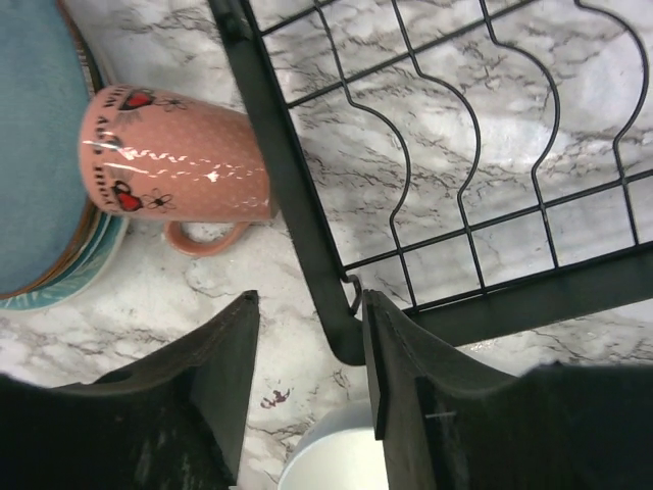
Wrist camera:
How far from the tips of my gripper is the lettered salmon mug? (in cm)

9.7 cm

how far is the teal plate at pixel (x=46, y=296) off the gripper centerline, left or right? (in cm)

18.2 cm to the left

